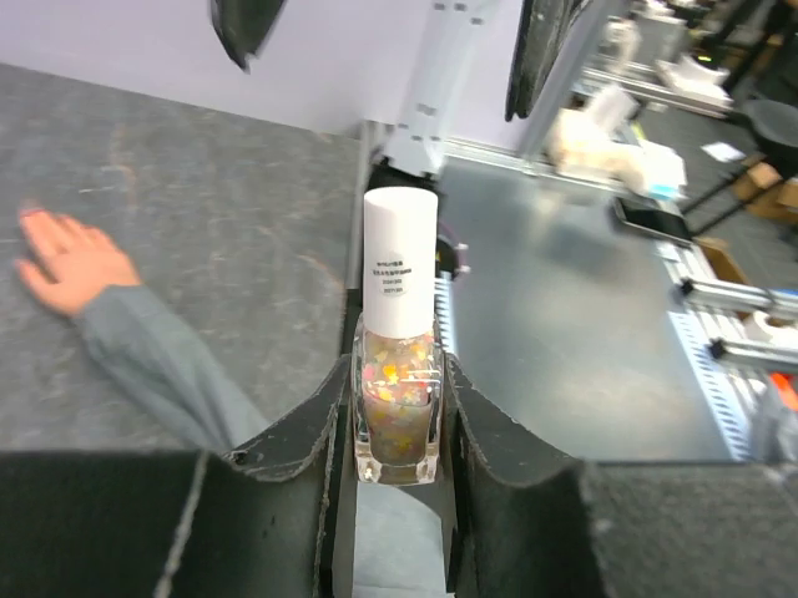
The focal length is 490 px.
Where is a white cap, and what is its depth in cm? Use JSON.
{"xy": [400, 214], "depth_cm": 9.5}
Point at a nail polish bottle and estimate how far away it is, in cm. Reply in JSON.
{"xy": [397, 354], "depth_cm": 10.6}
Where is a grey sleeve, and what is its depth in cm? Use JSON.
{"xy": [151, 351], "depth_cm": 42.7}
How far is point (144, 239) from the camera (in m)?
0.557
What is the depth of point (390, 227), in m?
0.096
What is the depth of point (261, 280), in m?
0.563
